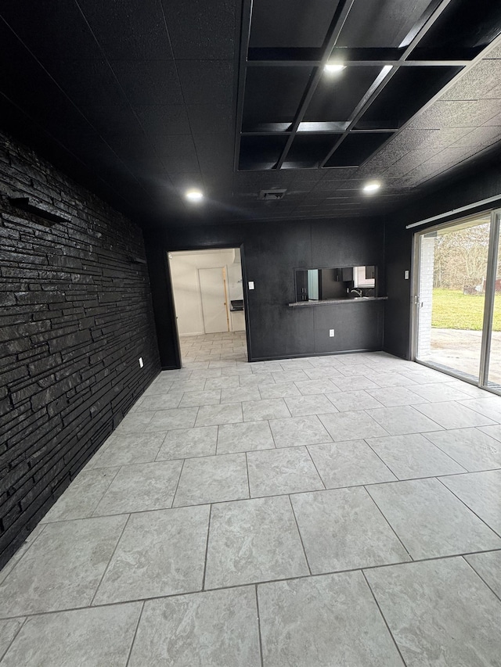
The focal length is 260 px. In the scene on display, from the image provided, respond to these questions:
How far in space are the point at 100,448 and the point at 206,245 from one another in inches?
134

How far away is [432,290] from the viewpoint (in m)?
4.09

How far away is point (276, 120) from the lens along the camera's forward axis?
6.53 feet

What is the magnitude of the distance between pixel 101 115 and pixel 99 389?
7.09 ft

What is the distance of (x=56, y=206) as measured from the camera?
2.10 meters

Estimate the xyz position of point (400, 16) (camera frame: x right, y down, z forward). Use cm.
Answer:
(75, -158, 127)

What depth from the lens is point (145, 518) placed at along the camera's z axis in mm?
1592

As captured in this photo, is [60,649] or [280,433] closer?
[60,649]

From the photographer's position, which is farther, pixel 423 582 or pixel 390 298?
pixel 390 298

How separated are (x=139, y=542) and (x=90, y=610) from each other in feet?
1.05

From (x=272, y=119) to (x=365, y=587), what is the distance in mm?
2947

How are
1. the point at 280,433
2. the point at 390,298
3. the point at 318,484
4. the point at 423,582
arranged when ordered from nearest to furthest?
the point at 423,582
the point at 318,484
the point at 280,433
the point at 390,298

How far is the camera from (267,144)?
2.37 m

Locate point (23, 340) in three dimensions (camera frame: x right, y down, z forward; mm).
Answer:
(-1442, 45, 1626)

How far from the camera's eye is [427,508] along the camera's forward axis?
155 centimetres

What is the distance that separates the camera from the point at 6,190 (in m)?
1.60

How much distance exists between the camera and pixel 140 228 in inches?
165

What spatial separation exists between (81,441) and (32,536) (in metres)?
0.69

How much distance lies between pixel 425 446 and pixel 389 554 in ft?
3.63

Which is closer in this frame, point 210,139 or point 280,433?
point 210,139

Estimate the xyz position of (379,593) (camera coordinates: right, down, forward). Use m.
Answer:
(0.58, 1.16, 1.15)

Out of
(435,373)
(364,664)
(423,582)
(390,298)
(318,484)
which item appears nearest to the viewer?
(364,664)

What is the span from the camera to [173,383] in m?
3.97
